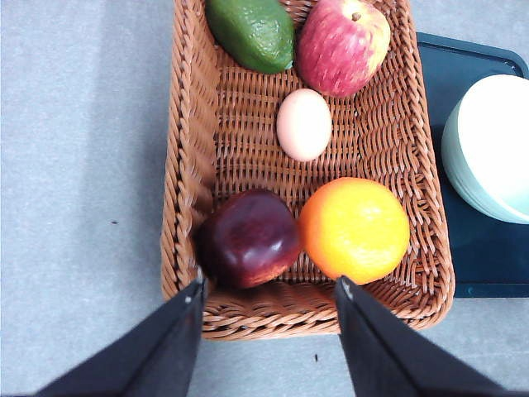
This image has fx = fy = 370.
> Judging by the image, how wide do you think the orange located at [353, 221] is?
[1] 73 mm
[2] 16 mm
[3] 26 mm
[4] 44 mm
[1] 73 mm
